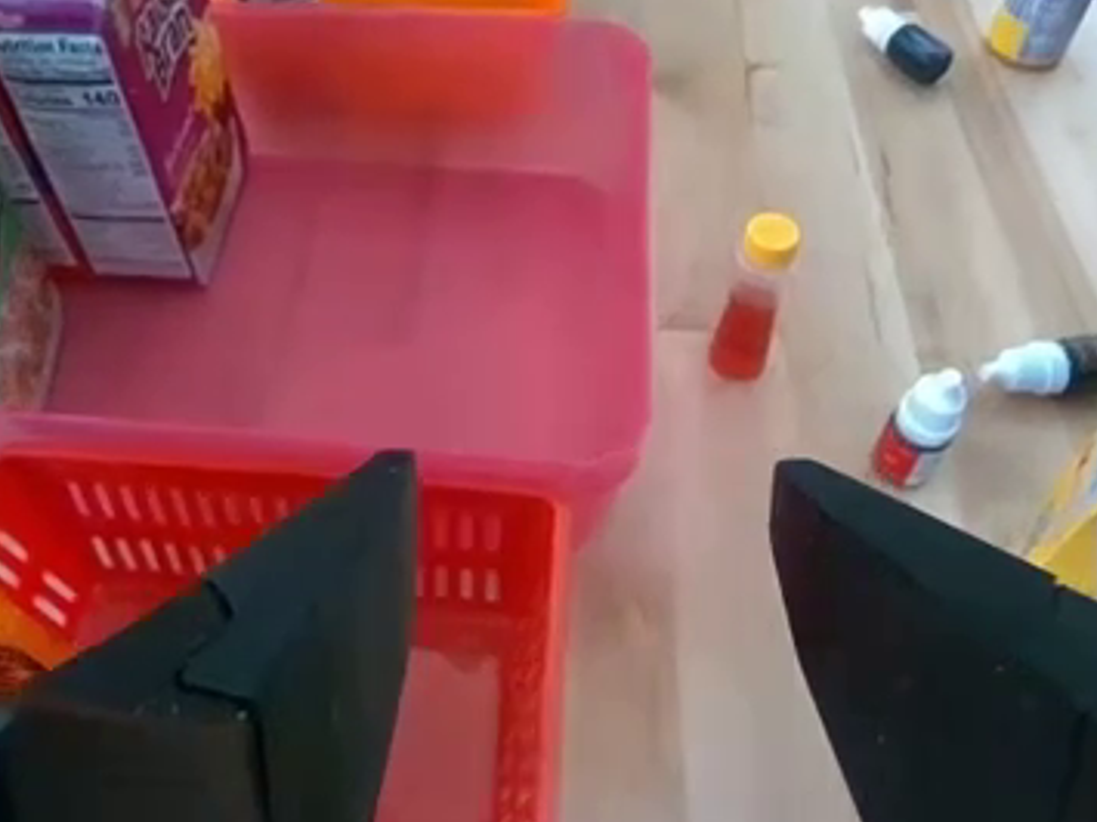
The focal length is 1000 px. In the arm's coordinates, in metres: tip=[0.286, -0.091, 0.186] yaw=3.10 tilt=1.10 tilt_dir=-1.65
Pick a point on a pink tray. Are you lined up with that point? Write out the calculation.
Pink tray: pixel (560, 421)
Where the gripper would land if lowered vertically: below the image
Offset right in the image ~ 0.019 m
Offset up in the image ~ 0.142 m
Image right, in the arm's axes = (cos(yaw), sin(yaw)) = (cos(3.10), sin(3.10)) = (-0.999, 0.042)
Image up, in the arm's axes = (-sin(yaw), cos(yaw)) = (-0.042, -0.999)
Move = offset right * image right + offset up * image up = 0.019 * (-0.999, 0.042) + 0.142 * (-0.042, -0.999) = (-0.025, -0.141) m
Goal = tip + move = (0.286, -0.091) + (-0.025, -0.141) = (0.261, -0.232) m
Distance to move = sqrt((-0.025)**2 + (-0.141)**2) = 0.143 m
Lined up (within 0.02 m)? 0.143 >= 0.02, so no
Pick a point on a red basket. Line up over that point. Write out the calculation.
Red basket: pixel (171, 514)
Where the gripper would land if lowered vertically: below the image
Offset right in the image ~ -0.091 m
Offset up in the image ~ 0.084 m
Image right, in the arm's axes = (cos(yaw), sin(yaw)) = (cos(3.10), sin(3.10)) = (-0.999, 0.042)
Image up, in the arm's axes = (-sin(yaw), cos(yaw)) = (-0.042, -0.999)
Move = offset right * image right + offset up * image up = -0.091 * (-0.999, 0.042) + 0.084 * (-0.042, -0.999) = (0.087, -0.088) m
Goal = tip + move = (0.286, -0.091) + (0.087, -0.088) = (0.373, -0.179) m
Distance to move = sqrt(0.087**2 + (-0.088)**2) = 0.124 m
Lined up before moving (within 0.02 m)? 0.124 >= 0.02, so no
